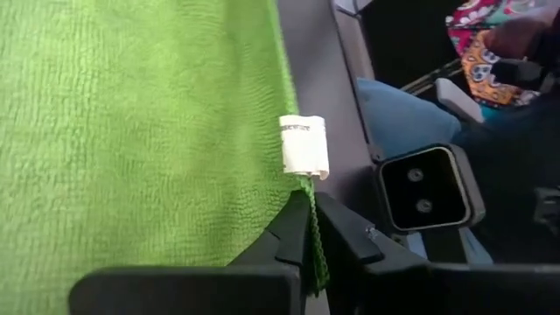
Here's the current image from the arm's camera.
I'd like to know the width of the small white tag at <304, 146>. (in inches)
About 0.7 in.

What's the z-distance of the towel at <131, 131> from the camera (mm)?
About 89 mm.

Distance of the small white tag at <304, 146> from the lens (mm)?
About 97 mm.

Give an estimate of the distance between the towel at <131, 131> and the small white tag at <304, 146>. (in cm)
About 5.6 cm.

